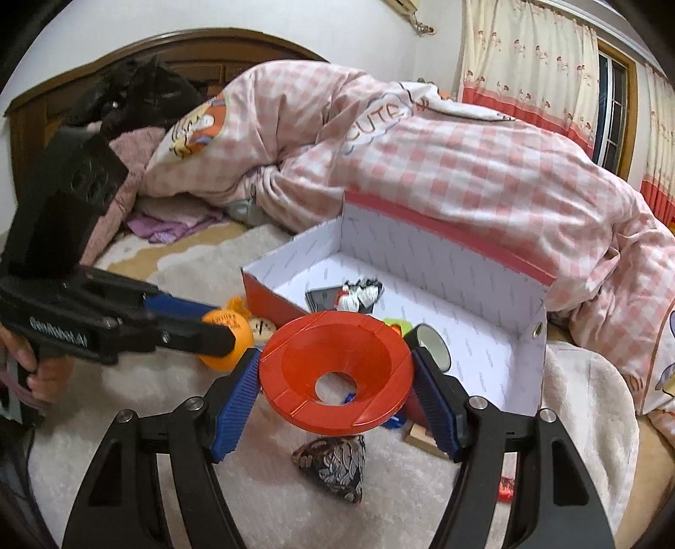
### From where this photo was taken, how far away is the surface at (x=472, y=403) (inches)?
2.8 inches

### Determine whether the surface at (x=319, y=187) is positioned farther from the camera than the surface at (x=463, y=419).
yes

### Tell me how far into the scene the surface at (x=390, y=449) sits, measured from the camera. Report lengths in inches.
6.1 inches

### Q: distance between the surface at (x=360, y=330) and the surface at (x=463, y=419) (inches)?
2.8 inches

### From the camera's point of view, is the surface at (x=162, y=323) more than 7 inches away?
no

